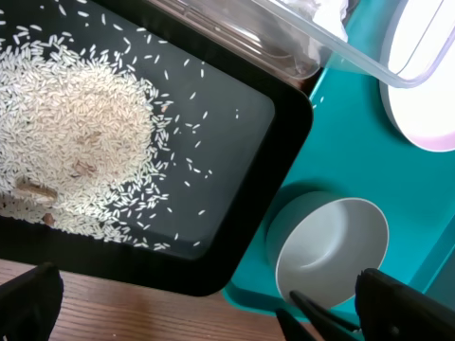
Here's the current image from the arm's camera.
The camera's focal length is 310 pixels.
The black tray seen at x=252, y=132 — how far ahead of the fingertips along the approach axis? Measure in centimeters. Approximately 18.5 centimeters.
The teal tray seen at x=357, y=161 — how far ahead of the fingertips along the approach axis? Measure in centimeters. Approximately 21.6 centimeters.
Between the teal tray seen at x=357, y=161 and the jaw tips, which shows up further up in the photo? The teal tray seen at x=357, y=161 is further up in the photo.
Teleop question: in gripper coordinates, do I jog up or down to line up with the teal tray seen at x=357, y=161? It's down in the gripper's frame.
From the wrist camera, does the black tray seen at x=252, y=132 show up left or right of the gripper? I'd say right.
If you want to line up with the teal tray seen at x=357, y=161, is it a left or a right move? My answer: right.
